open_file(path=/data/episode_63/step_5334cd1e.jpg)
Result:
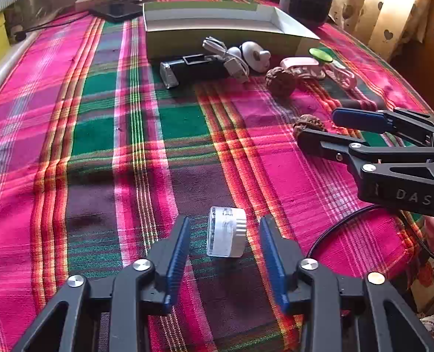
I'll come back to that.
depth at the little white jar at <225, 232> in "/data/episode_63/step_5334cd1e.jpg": 11.1 centimetres.
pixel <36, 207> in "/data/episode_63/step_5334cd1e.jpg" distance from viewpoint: 12.3 centimetres.
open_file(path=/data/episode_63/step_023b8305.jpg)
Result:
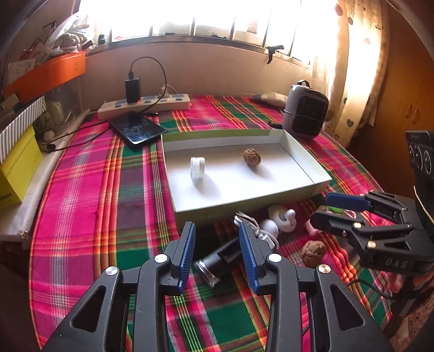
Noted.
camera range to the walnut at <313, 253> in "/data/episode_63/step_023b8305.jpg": 14.3 centimetres.
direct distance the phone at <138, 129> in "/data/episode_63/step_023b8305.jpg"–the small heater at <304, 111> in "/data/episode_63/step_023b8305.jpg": 37.0 centimetres.
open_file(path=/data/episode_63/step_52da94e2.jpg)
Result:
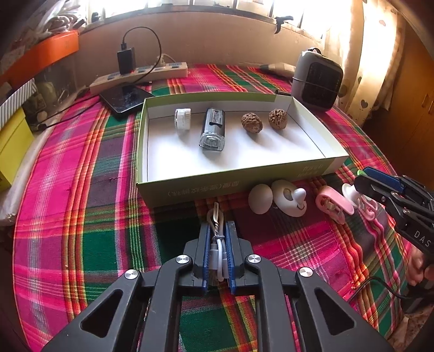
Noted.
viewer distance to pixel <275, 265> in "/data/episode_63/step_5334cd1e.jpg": 8.2 centimetres.
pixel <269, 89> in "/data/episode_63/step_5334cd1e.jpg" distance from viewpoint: 21.0 centimetres.
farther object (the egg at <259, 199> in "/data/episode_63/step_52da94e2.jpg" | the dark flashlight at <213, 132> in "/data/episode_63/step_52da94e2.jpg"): The dark flashlight.
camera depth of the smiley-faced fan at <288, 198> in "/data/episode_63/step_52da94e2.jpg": 13.3 centimetres.
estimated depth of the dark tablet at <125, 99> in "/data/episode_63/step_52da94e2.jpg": 23.9 centimetres.
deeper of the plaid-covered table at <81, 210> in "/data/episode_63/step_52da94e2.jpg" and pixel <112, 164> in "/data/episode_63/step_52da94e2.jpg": Pixel <112, 164> in "/data/episode_63/step_52da94e2.jpg".
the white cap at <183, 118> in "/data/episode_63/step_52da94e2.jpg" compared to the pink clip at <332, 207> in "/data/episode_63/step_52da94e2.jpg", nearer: The pink clip.
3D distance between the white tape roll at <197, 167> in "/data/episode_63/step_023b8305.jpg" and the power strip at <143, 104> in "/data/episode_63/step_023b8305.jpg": 28.6 centimetres.
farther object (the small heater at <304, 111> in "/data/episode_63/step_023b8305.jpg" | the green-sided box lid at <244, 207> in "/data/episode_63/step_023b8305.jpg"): The small heater.
